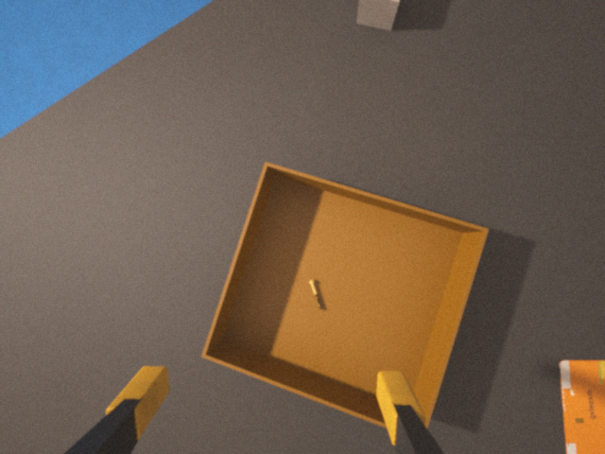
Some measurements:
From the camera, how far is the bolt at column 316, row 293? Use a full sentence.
The z-distance from the camera to the bolt at column 316, row 293 is 9.9 inches.

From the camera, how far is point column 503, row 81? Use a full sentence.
The z-distance from the camera to point column 503, row 81 is 9.9 inches.

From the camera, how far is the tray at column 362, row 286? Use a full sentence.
The z-distance from the camera to the tray at column 362, row 286 is 9.9 inches.

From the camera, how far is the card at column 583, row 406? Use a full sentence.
The z-distance from the camera to the card at column 583, row 406 is 9.1 inches.

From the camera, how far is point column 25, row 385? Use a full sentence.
The z-distance from the camera to point column 25, row 385 is 11.0 inches.

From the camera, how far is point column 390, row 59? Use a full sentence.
The z-distance from the camera to point column 390, row 59 is 10.3 inches.

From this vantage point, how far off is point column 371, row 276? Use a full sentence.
Point column 371, row 276 has a depth from the camera of 9.9 inches.

